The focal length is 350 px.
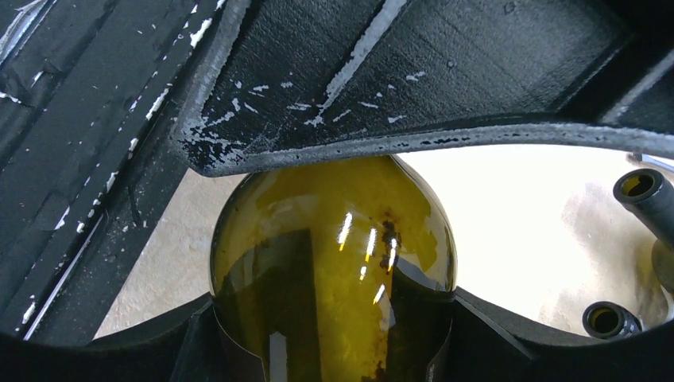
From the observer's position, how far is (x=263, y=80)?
67mm

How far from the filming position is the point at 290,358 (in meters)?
0.077

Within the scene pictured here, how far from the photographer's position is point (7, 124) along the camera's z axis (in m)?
0.154

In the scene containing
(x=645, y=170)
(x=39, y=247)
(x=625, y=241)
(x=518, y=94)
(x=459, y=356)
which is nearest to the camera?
(x=518, y=94)

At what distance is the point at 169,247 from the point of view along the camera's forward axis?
0.591ft

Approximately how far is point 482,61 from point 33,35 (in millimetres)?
199

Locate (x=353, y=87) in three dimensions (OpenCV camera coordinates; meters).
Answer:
(0.002, -0.020, 0.064)

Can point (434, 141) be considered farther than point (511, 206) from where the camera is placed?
No

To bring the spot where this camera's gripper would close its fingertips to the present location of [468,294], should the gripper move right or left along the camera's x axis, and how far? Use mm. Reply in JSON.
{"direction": "right", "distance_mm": 42}

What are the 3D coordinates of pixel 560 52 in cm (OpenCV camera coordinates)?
(3.6, -2.4, 5.6)

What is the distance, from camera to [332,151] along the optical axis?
0.070 meters

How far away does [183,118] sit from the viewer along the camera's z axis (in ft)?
0.239

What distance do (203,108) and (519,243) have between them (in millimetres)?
255

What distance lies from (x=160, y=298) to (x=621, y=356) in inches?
7.49

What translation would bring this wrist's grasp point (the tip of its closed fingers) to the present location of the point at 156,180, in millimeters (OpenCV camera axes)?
(-100, -44, 42)

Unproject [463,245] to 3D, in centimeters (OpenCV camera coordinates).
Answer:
(8.5, 3.5, 24.3)

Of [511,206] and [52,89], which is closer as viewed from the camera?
[52,89]

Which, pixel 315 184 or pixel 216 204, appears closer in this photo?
pixel 315 184

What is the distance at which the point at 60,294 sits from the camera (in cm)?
16.8

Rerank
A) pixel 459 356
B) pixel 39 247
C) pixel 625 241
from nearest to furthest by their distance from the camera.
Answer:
pixel 459 356
pixel 39 247
pixel 625 241

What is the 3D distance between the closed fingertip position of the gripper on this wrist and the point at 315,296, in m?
0.074

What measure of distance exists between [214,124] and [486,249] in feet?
0.746

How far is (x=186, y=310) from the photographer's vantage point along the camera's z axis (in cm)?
9.5

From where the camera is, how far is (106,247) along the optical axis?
0.577ft

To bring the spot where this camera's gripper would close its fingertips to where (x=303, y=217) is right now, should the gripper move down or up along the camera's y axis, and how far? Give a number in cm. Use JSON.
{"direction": "up", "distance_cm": 3.1}

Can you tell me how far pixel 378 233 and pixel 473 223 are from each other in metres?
0.190

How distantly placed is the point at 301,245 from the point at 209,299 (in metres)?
0.045
